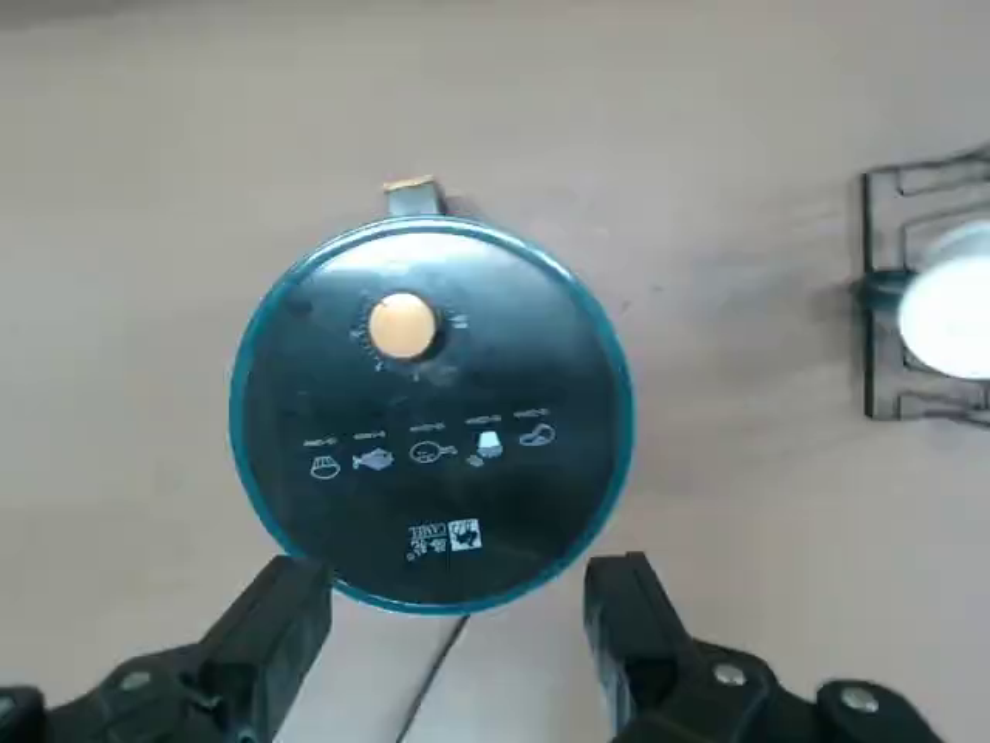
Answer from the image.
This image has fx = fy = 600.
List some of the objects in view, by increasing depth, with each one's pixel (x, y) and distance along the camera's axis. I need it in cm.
dark teal air fryer: [429, 407]; 30.4 cm
white cup: [944, 313]; 41.3 cm
black metal rack: [905, 206]; 52.8 cm

